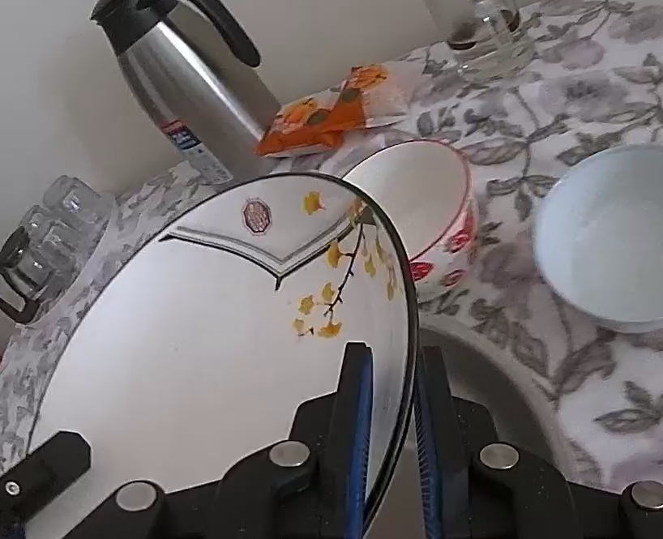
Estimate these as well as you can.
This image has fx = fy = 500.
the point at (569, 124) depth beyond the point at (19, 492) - 8 in
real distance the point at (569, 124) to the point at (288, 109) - 12 in
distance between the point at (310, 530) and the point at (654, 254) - 10 in
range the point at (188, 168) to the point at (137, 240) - 5 in
